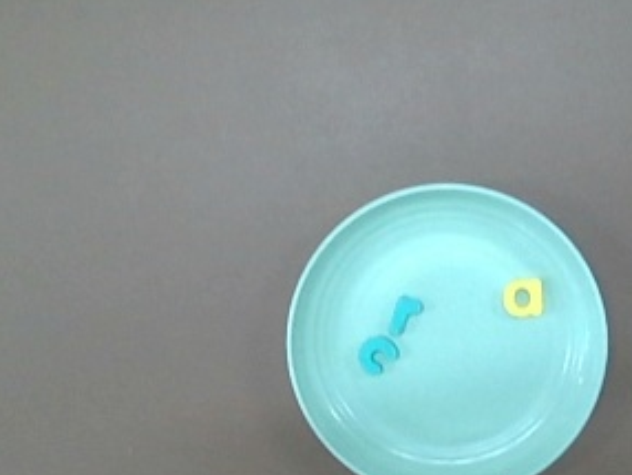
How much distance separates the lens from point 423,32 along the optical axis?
0.540 metres

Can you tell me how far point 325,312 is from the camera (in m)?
0.540

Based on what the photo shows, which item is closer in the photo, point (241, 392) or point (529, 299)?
point (529, 299)

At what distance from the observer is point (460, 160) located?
1.769ft

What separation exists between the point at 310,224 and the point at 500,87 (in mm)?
148

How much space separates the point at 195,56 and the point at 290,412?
0.236 m

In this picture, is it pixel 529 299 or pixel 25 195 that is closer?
pixel 529 299

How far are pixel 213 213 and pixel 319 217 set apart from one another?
68 millimetres

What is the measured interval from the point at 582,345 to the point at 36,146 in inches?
14.56

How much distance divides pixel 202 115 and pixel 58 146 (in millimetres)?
96

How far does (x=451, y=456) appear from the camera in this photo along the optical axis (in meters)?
0.535

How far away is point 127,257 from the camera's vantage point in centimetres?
56.7

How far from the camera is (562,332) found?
0.524m

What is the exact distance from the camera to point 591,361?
51.1 centimetres

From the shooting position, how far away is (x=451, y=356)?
53.8cm

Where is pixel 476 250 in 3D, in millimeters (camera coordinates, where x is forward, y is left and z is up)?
(533, -101, -9)

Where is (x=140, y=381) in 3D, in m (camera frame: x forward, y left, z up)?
(0.569, 0.114, -0.095)

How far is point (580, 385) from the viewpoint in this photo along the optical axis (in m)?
0.514

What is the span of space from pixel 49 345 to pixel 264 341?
0.142m

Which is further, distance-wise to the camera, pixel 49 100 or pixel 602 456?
pixel 49 100

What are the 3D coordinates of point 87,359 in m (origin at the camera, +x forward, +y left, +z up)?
(0.572, 0.149, -0.081)
